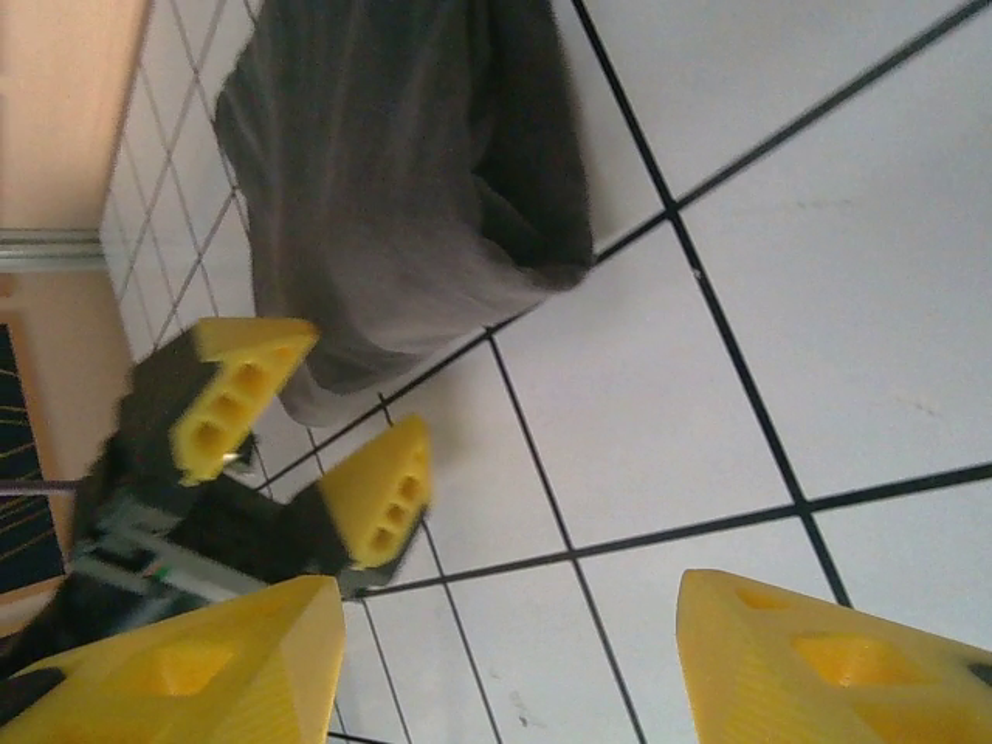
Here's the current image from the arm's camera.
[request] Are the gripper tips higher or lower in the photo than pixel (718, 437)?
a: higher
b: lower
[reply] b
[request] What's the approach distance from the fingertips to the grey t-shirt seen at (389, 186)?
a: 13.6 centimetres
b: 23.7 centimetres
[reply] a
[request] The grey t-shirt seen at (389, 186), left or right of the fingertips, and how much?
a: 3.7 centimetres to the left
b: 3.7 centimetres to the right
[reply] a
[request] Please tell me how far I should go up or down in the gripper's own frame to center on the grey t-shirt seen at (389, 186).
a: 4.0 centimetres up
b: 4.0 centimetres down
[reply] a
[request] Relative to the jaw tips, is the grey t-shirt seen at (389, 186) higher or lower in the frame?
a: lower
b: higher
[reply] b
